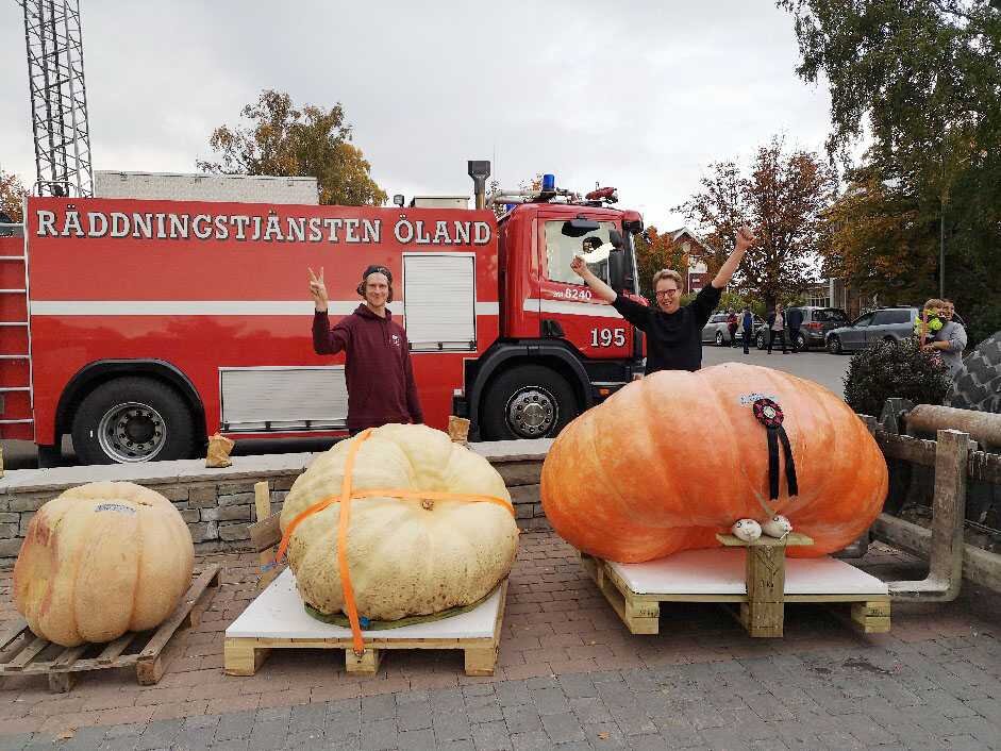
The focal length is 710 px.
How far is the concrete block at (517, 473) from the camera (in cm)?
510.9
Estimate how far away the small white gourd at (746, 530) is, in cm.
310.5
